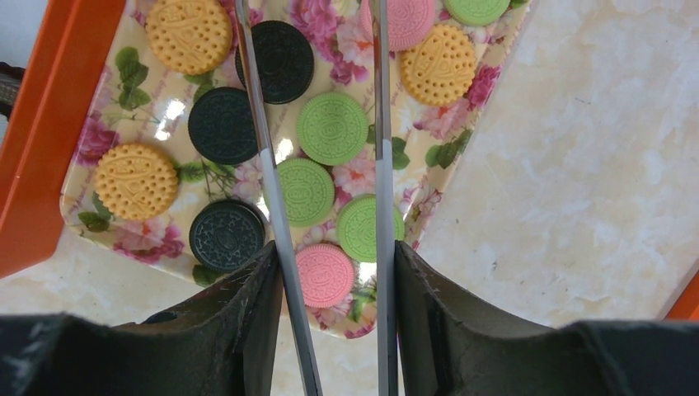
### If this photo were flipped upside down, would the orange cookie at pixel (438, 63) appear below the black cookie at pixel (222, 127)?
Yes

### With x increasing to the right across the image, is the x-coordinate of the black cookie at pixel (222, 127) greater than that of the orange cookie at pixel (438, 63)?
No

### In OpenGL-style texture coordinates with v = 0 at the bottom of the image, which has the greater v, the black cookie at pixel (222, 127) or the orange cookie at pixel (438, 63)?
The orange cookie

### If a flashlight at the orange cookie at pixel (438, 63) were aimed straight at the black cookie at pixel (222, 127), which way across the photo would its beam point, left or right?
Left

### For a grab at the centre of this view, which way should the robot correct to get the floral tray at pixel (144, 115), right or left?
Left

